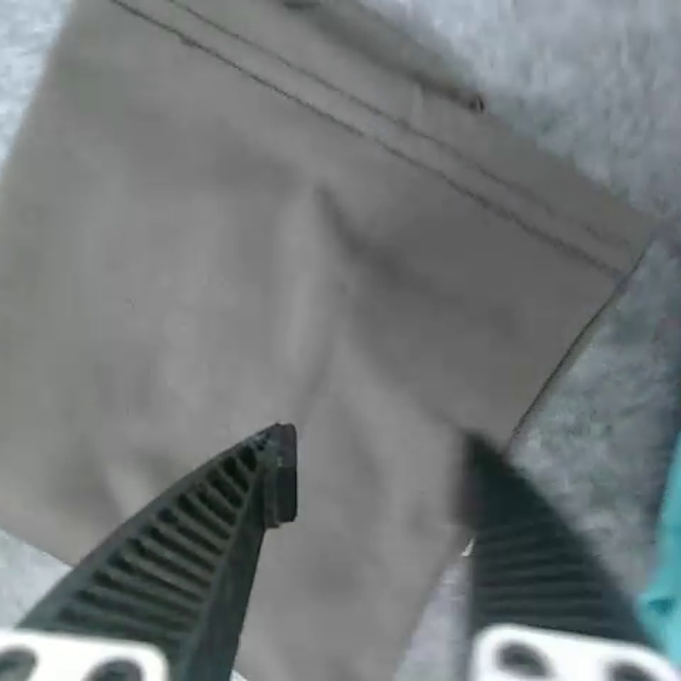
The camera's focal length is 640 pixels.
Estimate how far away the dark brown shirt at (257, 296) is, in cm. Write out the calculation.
Real size ≈ 16.8 cm
Edges: (128, 515), (411, 37)
Apparent size = sqrt((411 - 128)^2 + (515 - 37)^2) = 555 px
Distance = focal length * real size / apparent size = 640 * 16.8 / 555 = 19.4 cm
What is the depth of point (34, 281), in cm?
20.1
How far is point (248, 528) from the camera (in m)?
0.11
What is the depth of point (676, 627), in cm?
14.3
